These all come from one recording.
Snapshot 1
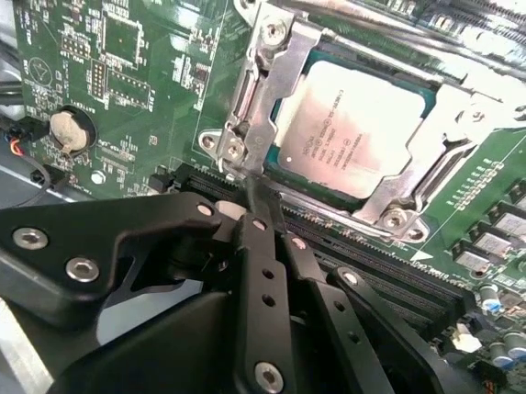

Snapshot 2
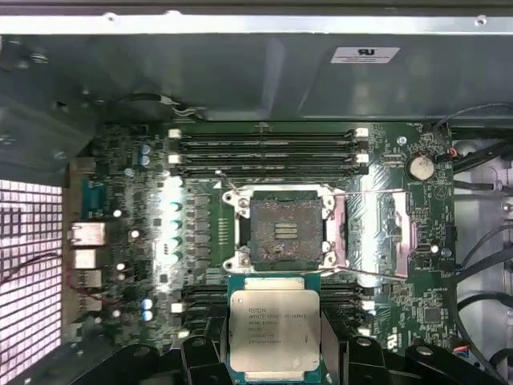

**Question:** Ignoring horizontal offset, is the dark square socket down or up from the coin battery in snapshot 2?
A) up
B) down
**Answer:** B

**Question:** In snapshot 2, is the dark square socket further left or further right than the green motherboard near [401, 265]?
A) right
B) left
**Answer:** B

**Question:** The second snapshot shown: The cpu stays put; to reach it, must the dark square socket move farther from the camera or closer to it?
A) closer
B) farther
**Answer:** A

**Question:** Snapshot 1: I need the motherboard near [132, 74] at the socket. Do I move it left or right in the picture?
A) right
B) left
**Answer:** A

